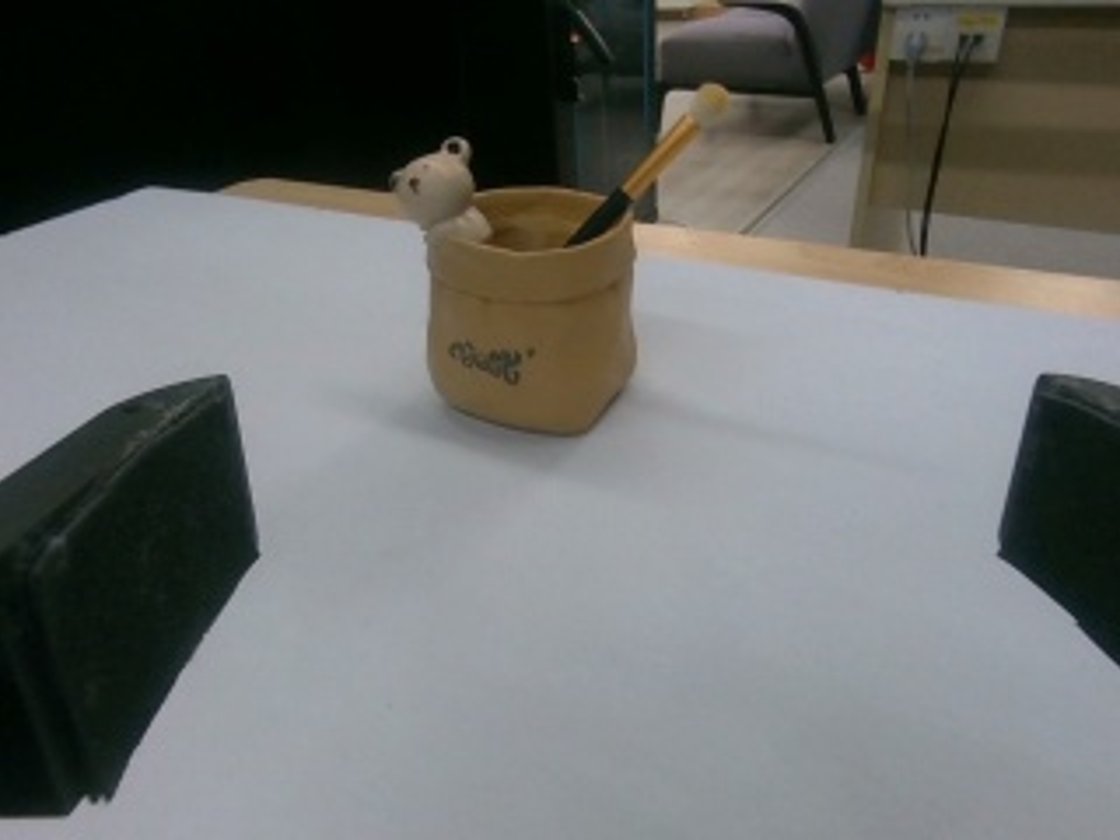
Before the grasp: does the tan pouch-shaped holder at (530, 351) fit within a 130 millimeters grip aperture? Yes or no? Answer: Yes.
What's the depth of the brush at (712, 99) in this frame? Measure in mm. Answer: About 260 millimeters.
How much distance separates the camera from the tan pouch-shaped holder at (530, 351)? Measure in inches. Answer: About 10.8 inches.
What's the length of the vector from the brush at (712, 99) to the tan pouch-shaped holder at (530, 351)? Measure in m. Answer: About 0.107 meters.
